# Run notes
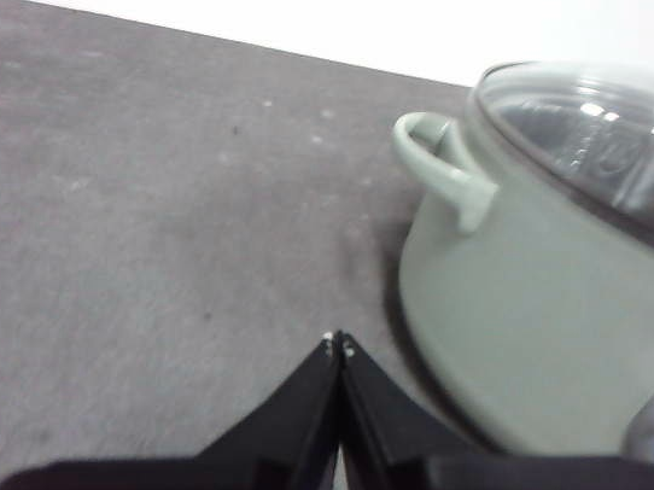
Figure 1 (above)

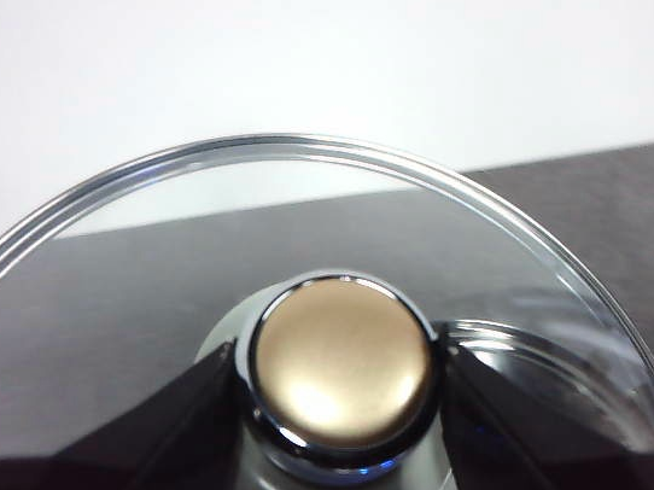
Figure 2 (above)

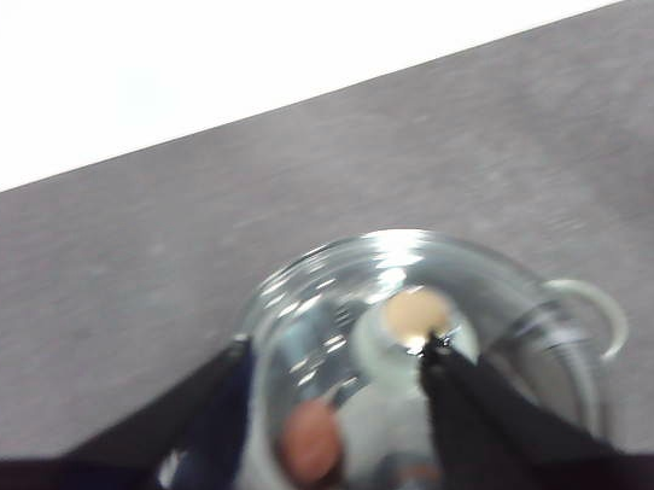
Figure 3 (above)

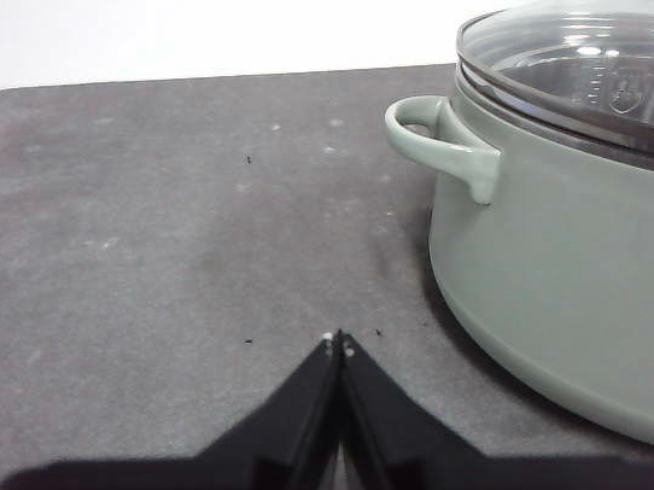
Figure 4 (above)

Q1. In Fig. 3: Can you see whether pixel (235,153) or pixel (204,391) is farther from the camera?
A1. pixel (235,153)

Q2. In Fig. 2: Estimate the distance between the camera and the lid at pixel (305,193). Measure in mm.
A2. 859 millimetres

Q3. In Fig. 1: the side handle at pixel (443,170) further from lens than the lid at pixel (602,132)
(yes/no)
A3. no

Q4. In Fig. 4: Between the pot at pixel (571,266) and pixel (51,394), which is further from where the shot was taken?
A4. pixel (51,394)

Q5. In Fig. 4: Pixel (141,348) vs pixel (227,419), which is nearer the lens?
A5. pixel (227,419)

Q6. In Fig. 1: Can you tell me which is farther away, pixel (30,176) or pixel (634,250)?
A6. pixel (30,176)

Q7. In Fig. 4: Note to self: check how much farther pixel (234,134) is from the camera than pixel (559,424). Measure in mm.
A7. 315 millimetres

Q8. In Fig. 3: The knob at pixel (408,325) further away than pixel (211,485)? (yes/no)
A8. yes

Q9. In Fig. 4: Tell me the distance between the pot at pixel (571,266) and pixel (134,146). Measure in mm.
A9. 456 millimetres

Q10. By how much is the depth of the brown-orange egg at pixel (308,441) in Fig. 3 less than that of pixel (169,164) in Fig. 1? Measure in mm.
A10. 83 millimetres

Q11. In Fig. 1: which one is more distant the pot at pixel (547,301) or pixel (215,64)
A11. pixel (215,64)

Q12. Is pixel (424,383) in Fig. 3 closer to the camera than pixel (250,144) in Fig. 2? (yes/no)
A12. yes

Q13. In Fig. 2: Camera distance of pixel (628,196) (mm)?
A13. 837 millimetres

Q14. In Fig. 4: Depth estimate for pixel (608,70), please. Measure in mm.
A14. 331 millimetres

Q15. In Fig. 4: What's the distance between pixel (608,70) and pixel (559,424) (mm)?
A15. 214 millimetres

